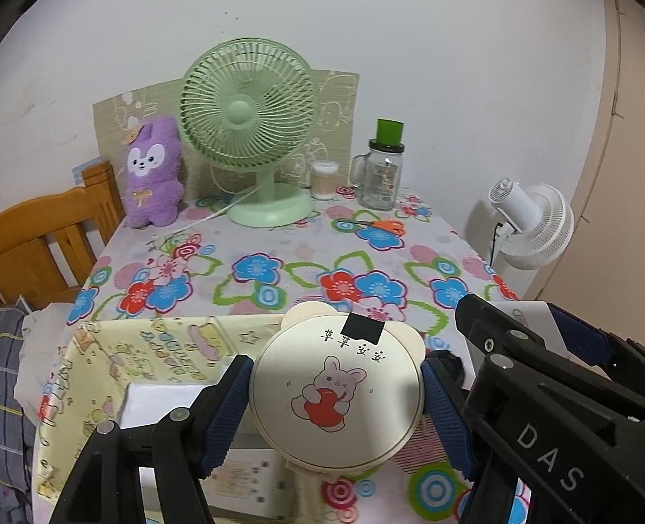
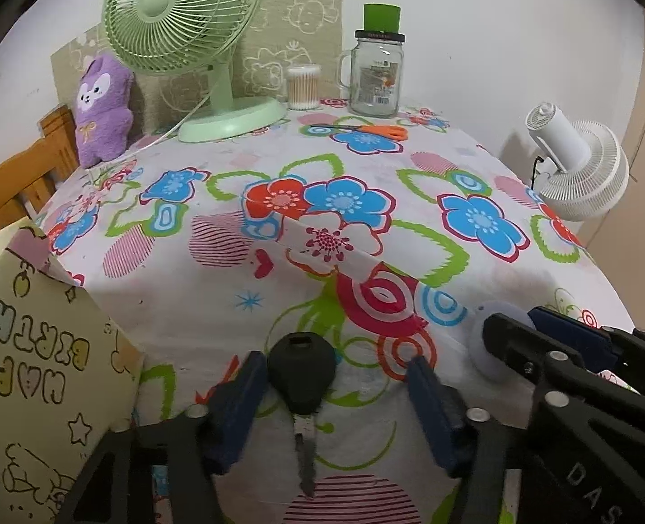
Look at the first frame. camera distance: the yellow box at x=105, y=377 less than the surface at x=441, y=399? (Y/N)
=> N.
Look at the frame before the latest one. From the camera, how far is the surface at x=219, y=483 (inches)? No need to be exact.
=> About 5 inches.
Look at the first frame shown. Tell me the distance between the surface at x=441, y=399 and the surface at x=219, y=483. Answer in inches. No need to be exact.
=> About 6 inches.
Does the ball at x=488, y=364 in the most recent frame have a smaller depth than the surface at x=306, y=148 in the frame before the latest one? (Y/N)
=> Y.
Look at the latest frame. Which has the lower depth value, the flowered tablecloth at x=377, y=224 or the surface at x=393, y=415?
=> The surface at x=393, y=415.
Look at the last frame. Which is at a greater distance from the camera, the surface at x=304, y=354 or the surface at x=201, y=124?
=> The surface at x=201, y=124.
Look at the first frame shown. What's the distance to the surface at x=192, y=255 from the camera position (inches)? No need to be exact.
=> About 16 inches.
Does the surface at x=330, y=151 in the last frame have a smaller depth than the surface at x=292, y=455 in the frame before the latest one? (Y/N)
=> N.
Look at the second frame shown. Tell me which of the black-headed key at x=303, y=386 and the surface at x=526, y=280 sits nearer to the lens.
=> The black-headed key at x=303, y=386.
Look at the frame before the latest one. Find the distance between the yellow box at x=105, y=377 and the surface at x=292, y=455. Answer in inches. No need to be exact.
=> About 8 inches.
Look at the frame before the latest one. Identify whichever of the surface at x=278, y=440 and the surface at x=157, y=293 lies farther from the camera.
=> The surface at x=157, y=293.
